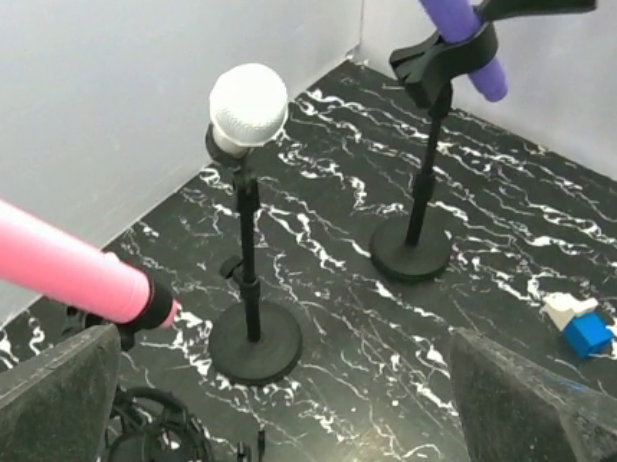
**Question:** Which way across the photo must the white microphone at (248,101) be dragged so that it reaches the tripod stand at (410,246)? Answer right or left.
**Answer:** right

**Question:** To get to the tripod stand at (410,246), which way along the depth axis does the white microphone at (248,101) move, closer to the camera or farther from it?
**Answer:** farther

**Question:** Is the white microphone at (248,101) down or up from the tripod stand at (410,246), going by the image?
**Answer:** up

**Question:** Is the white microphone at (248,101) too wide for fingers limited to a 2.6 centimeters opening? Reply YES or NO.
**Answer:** YES

